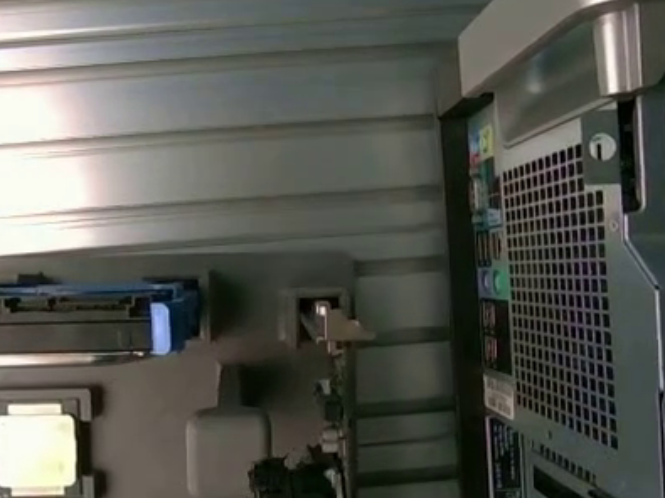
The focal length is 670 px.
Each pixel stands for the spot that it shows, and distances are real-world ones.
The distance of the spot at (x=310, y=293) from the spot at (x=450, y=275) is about 3 inches.
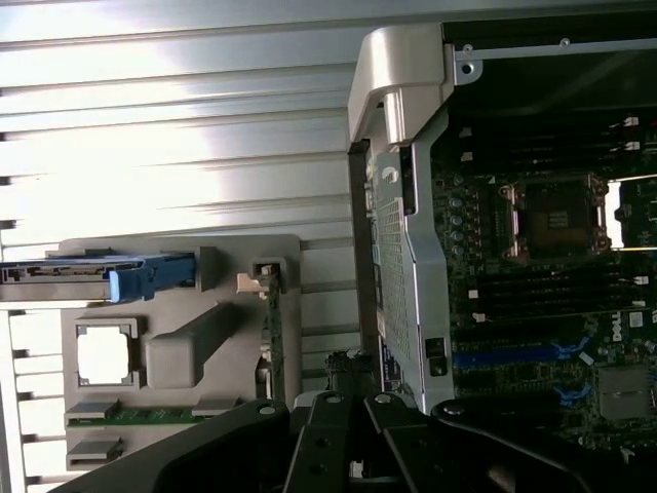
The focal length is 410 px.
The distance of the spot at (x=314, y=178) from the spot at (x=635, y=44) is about 9 inches.
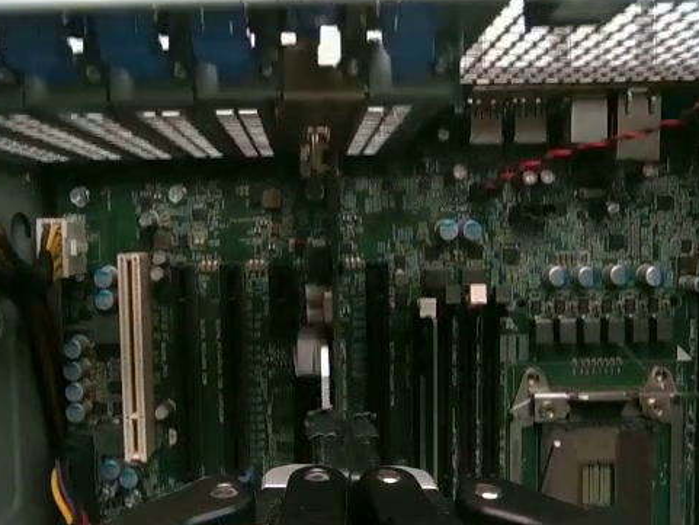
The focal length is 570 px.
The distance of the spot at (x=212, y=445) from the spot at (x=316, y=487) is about 6 inches.
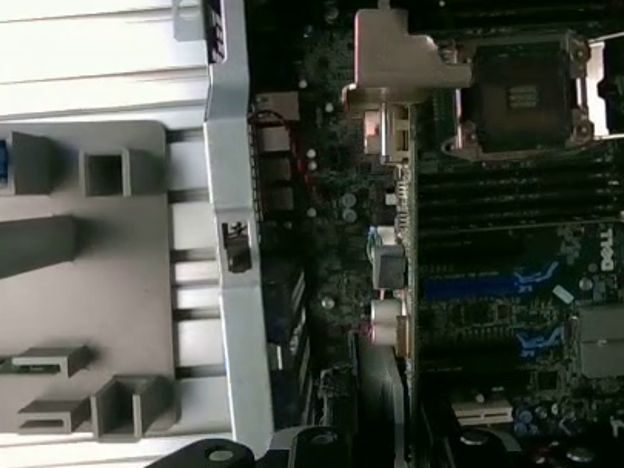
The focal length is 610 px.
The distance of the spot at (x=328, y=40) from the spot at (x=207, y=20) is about 6 inches.
